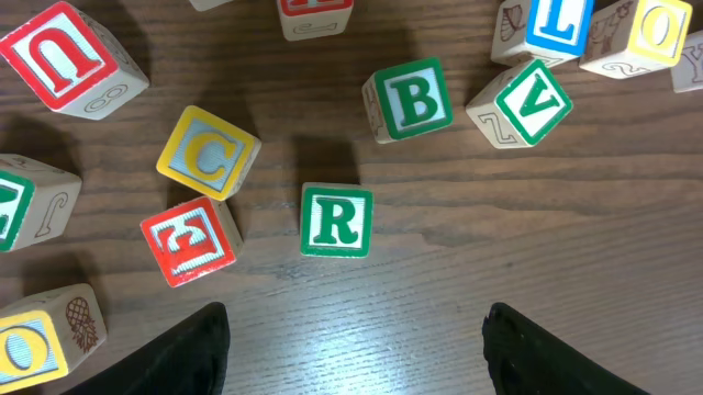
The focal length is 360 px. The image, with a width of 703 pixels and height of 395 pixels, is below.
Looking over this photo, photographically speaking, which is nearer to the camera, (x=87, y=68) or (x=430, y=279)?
(x=87, y=68)

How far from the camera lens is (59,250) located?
0.164m

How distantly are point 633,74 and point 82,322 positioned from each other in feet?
0.967

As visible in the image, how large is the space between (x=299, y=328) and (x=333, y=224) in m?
0.069

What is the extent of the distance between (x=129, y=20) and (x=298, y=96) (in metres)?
0.081

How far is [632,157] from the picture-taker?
0.677ft

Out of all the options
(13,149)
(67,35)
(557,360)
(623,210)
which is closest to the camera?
(557,360)

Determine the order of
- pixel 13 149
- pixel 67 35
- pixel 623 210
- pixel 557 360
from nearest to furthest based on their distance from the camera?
pixel 557 360 < pixel 67 35 < pixel 13 149 < pixel 623 210

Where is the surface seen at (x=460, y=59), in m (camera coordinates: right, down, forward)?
(0.055, -0.072, 0.184)

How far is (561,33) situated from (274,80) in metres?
0.134

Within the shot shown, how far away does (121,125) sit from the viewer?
0.533 ft

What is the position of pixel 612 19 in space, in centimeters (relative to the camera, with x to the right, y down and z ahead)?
(12.9, -8.9, 17.6)

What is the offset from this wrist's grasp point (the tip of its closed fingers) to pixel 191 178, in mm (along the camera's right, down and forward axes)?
(-64, -41, 46)

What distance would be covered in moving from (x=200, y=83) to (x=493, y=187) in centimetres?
15.8

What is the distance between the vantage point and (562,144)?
198 mm

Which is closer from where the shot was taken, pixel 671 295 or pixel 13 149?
pixel 13 149

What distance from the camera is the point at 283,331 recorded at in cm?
18.5

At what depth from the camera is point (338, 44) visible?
174 millimetres

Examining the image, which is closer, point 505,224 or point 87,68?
point 87,68

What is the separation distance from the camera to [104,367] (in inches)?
6.79

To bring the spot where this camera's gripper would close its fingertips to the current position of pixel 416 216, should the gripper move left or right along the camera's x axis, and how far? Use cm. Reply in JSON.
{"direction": "right", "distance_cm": 3.4}

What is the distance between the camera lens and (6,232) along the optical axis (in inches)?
5.22

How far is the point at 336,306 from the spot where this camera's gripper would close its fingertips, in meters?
0.096

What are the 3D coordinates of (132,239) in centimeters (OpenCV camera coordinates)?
(-10.5, 2.0, 16.8)

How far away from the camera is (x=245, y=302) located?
0.590 ft

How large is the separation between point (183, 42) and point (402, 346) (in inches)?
7.43

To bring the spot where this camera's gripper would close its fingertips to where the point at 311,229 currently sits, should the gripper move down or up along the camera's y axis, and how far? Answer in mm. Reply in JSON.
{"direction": "up", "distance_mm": 20}
